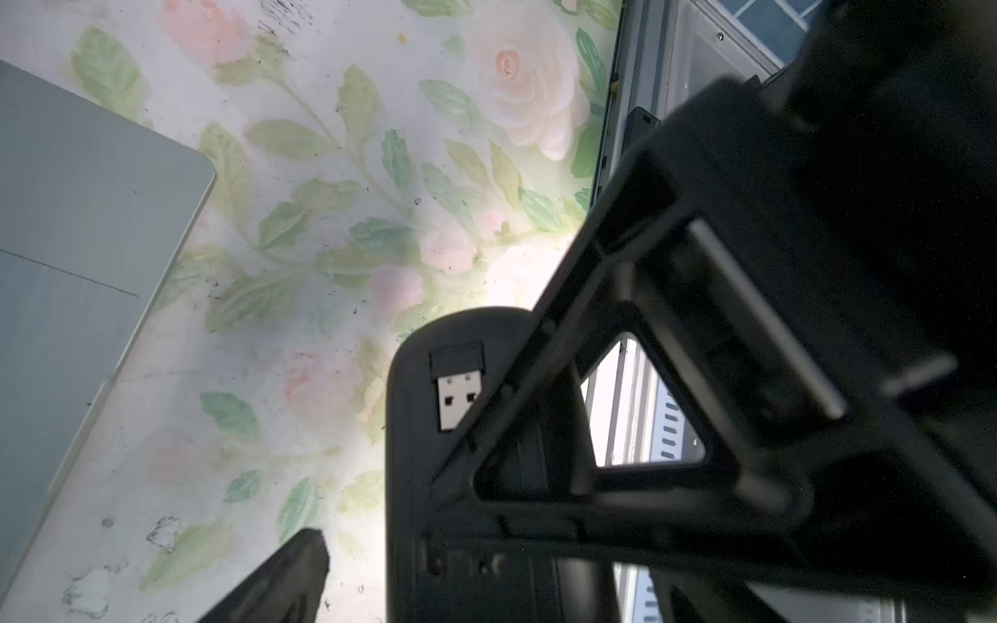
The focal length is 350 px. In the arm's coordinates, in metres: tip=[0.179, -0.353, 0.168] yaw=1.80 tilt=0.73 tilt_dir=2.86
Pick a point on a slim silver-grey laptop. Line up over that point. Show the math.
Slim silver-grey laptop: pixel (105, 189)
Spot straight below the gripper: (396, 448)
Error right in the picture ≈ -0.156 m
Error up in the picture ≈ 0.136 m
Picture right, in the arm's axes = (cos(yaw), sin(yaw)) = (cos(1.80), sin(1.80)) = (-0.227, 0.974)
Picture up, in the arm's axes = (-sin(yaw), cos(yaw)) = (-0.974, -0.227)
Move = error right · picture right + error up · picture up = -0.156 · (-0.227, 0.974) + 0.136 · (-0.974, -0.227) = (-0.097, -0.183) m
New position = tip + move = (0.179, -0.353) + (-0.097, -0.183) = (0.082, -0.536) m
Length of the move = √((-0.097)² + (-0.183)²) = 0.207 m
Lined up already (within 0.02 m)? 0.207 ≥ 0.02, so no
